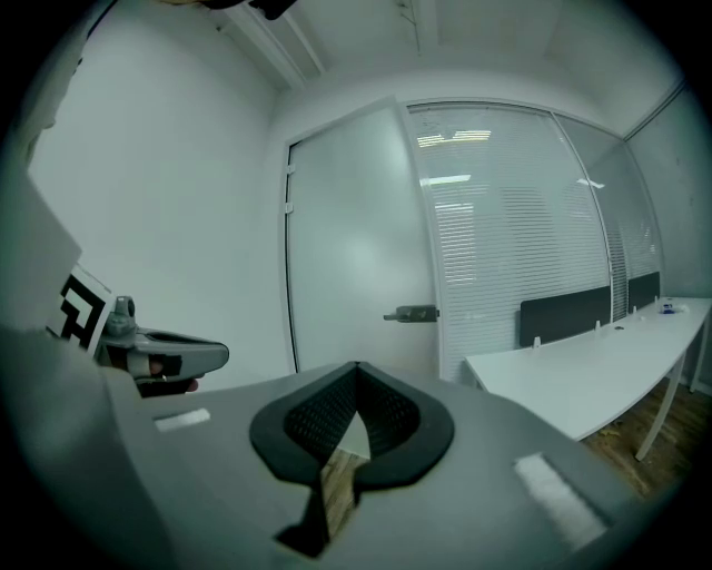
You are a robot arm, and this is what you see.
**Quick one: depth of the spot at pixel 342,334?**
910mm

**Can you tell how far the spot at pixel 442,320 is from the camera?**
741mm

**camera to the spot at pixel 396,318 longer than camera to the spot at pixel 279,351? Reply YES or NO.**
NO

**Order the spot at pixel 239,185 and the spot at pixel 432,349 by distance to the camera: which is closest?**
The spot at pixel 432,349

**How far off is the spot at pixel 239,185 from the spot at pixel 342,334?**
1237mm

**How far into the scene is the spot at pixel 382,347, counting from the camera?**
840mm

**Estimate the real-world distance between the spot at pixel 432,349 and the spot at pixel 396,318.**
238mm

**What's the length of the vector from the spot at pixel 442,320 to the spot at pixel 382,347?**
335mm

